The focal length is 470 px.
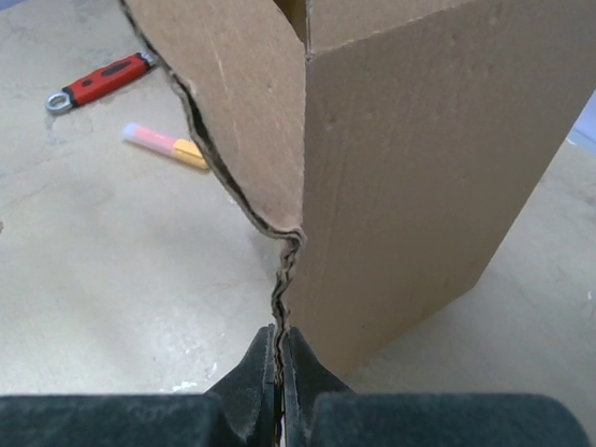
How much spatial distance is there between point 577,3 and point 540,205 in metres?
0.330

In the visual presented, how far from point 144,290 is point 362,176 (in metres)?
0.318

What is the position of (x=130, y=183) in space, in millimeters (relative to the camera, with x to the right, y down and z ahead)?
(-181, -43, 500)

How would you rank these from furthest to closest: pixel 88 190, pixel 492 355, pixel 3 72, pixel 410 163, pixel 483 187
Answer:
pixel 3 72 → pixel 88 190 → pixel 492 355 → pixel 483 187 → pixel 410 163

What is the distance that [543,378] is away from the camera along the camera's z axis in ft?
1.206

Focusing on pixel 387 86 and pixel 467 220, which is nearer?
pixel 387 86

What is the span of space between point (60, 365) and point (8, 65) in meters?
0.456

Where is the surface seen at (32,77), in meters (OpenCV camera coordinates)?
(-0.350, -0.192, 0.609)

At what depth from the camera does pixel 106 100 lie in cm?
57.8

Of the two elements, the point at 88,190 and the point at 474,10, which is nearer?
the point at 474,10

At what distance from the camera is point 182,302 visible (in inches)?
16.44

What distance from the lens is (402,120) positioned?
0.155 meters

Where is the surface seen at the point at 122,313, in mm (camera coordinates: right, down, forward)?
(-158, 81, 413)

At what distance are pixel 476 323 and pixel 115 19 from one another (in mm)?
629

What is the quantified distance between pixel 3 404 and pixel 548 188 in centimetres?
52.1

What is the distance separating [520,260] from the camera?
0.429 m

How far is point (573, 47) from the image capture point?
19.0 centimetres

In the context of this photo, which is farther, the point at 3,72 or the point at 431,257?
the point at 3,72

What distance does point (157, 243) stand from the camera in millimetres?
454

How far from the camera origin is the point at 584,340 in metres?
0.385

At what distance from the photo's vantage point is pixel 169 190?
1.611 feet

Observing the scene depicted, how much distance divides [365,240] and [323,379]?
11.7 cm

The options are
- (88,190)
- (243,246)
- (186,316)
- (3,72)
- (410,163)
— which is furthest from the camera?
(3,72)
